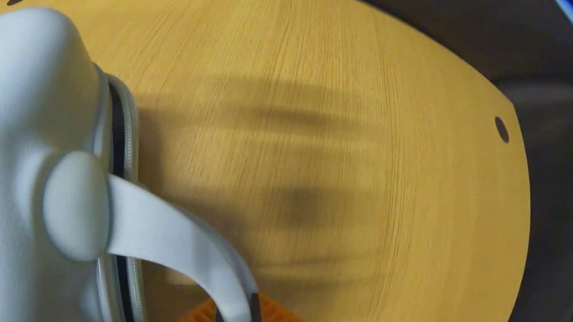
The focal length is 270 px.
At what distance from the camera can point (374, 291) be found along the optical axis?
0.238 meters

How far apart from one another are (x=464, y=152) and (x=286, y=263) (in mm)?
330

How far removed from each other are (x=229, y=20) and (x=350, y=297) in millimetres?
366

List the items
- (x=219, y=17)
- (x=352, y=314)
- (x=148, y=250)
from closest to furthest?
(x=148, y=250) < (x=352, y=314) < (x=219, y=17)

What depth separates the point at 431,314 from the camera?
261 millimetres

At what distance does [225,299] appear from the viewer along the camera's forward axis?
0.105m

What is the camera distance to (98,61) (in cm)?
20.8

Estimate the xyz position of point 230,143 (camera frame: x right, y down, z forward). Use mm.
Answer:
(-48, -18, 229)

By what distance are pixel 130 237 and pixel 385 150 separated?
267 millimetres

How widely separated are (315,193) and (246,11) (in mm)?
261

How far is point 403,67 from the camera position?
1.139 ft

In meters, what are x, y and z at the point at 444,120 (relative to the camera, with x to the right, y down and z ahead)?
(0.237, -0.076, 0.348)

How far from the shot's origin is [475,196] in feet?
1.105

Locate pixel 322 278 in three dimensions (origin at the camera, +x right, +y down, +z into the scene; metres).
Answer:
(0.037, 0.121, 0.223)

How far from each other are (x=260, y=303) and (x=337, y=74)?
0.275 m

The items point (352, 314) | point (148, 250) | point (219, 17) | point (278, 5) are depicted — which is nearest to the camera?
point (148, 250)

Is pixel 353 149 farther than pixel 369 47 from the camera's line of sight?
No

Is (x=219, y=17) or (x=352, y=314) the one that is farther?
(x=219, y=17)

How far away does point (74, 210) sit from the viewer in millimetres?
77

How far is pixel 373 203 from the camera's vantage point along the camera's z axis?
0.863ft

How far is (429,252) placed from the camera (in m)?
0.277

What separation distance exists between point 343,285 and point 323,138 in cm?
16.4

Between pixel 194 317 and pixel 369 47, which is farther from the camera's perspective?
pixel 369 47
